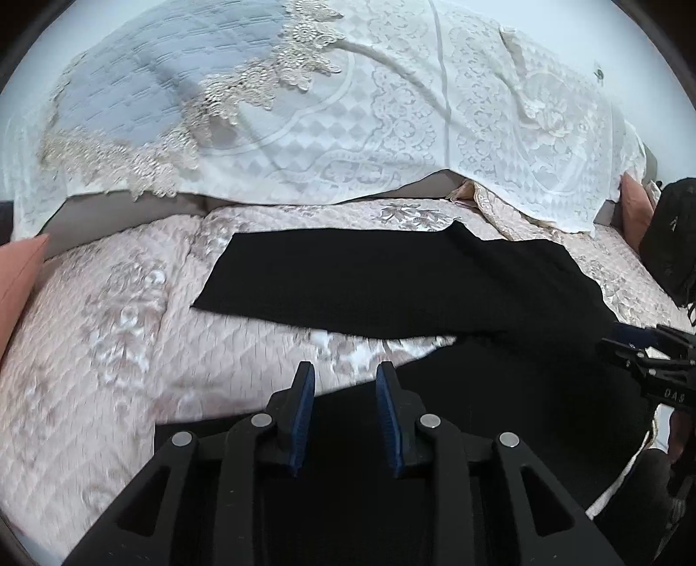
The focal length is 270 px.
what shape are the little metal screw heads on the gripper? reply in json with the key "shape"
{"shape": "round"}
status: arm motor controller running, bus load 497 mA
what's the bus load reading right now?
497 mA
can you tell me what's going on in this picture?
a black garment is spread out on a quilted, sofa-like seat with a lacy throw over its back, and a black two-fingered gripper is reaching in from the bottom.
What's the camera's distance to the spot at pixel 469,385?
approximately 206 mm
The pants at 392,279 or the spot at pixel 475,332, which one's closer?
the spot at pixel 475,332
Which one is deeper in the image, the spot at pixel 523,368 or the spot at pixel 211,251?
the spot at pixel 211,251
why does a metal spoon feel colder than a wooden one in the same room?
metal conducts heat away from your hand faster than wood does.
What's the as-the-crow-flies distance from the pants at 392,279 to the spot at pixel 475,332?
approximately 108 mm
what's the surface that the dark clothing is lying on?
a pale pink quilted cover with a floral pattern
